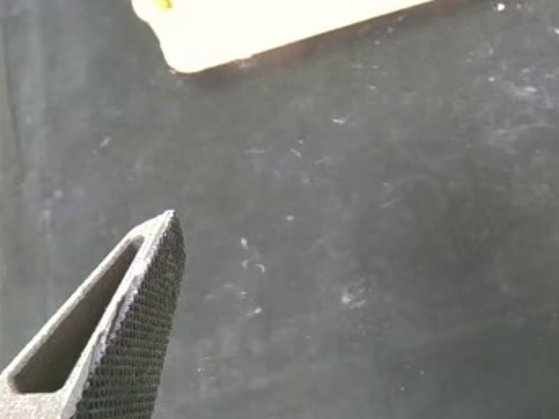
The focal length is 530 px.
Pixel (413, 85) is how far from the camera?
Along the camera's viewing axis, pixel (413, 85) is 0.456 metres out.
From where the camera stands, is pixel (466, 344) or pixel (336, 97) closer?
Comparing how far pixel (466, 344) and pixel (336, 97) are from the camera, the nearer is pixel (466, 344).
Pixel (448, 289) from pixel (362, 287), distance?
A string stretched from pixel (448, 289) to pixel (362, 287) would measure 0.064 metres.
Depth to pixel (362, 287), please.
Seen from the camera, pixel (362, 287) lies at a depth of 0.391 metres.
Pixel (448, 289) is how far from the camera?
Measured from the camera, pixel (448, 289) is 0.375 metres away.
